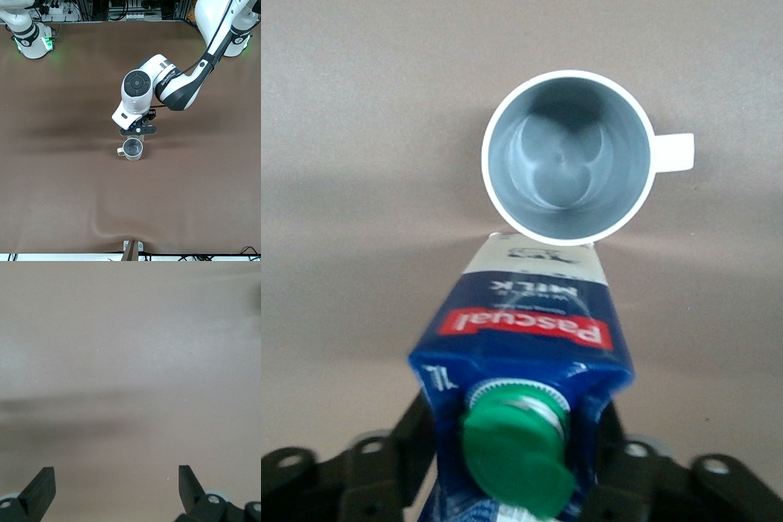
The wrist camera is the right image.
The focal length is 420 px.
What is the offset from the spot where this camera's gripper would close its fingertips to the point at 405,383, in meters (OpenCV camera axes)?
(-0.091, 0.035, 0.180)

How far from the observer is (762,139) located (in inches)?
11.00

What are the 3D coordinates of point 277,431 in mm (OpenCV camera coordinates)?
(-207, 144, 363)

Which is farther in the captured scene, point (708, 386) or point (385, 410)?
point (385, 410)

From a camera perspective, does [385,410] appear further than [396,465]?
Yes

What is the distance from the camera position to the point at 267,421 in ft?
1.18

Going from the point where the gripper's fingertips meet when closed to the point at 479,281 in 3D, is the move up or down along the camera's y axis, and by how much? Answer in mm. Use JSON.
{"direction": "up", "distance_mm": 56}

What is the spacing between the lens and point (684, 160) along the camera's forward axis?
0.691ft

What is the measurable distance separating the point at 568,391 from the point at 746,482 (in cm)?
4.8

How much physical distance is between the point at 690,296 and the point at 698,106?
13.5 centimetres

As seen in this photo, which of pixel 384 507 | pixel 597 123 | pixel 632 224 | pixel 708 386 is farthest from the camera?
pixel 708 386

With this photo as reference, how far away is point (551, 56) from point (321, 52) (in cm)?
15.2

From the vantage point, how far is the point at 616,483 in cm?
9.3

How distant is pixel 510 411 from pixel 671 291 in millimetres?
230

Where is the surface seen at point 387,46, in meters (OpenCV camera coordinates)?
(-0.088, -0.140, 0.279)

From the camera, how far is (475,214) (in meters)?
0.30

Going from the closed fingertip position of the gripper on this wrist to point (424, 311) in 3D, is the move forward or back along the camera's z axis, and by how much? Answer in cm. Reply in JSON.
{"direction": "forward", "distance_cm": 16.3}

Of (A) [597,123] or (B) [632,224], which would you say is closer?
(A) [597,123]

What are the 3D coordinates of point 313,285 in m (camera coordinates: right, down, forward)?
(-0.158, 0.019, 0.326)

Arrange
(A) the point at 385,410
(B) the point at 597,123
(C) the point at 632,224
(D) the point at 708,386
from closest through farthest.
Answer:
(B) the point at 597,123
(C) the point at 632,224
(D) the point at 708,386
(A) the point at 385,410

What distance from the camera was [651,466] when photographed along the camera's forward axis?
0.347 feet

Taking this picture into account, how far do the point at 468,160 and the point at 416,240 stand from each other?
70mm

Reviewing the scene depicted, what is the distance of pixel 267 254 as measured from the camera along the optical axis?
322 millimetres

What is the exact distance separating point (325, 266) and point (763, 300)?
1.085ft

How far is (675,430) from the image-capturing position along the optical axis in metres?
0.34

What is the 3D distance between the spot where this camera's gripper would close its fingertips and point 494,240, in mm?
124

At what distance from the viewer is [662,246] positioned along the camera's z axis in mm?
302
